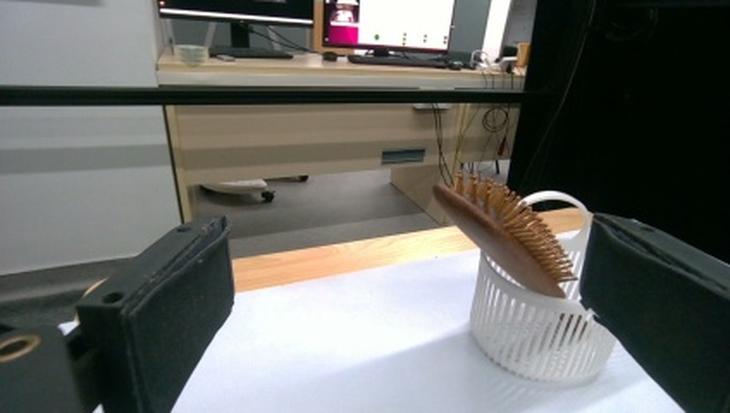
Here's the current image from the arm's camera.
### For the white basket located at (x=536, y=331) to reach the location of the brown hairbrush located at (x=484, y=209), what distances along the camera's left/right, up/down and forward/back are needed? Report lengths in centimeters.
Left 5.6 cm, up 9.8 cm, back 4.6 cm

### Does the brown hairbrush located at (x=484, y=209) have a width below 2 cm? Return a boolean.
False

